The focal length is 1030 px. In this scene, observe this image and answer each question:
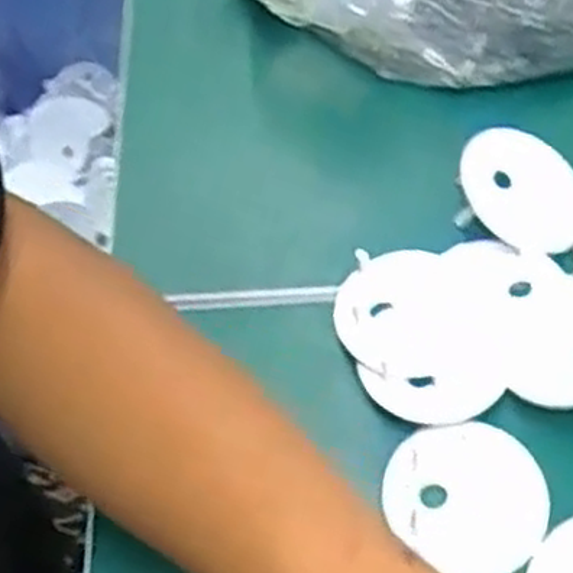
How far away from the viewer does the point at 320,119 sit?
52.5 cm

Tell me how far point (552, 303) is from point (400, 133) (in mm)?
124

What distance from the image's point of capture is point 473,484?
1.330 ft

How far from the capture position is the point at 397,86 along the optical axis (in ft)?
1.73

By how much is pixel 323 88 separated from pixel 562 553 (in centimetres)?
27.0

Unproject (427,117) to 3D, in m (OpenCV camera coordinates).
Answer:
(0.071, -0.085, 0.515)

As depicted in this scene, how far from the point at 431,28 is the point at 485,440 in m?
0.21

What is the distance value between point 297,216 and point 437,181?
68 mm

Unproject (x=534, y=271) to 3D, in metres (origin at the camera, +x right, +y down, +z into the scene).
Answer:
(0.109, -0.007, 0.447)

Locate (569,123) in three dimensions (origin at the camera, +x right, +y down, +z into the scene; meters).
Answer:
(0.139, -0.080, 0.498)

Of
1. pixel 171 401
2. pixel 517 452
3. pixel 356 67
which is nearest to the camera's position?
pixel 171 401

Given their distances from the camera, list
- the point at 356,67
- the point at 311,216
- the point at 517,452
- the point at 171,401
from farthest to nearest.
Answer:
the point at 356,67 → the point at 311,216 → the point at 517,452 → the point at 171,401

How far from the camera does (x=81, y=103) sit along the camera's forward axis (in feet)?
3.31

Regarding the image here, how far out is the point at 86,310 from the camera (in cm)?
34.5

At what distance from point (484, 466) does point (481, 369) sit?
0.132ft

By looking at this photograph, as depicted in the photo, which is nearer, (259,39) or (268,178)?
(268,178)

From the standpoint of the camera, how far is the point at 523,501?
401mm

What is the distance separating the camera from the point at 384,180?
1.610 feet

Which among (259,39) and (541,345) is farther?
(259,39)

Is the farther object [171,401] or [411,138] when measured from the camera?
[411,138]

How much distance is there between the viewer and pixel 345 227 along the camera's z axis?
47.5 centimetres

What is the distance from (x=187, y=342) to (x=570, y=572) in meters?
0.17

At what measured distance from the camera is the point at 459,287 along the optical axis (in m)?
0.45
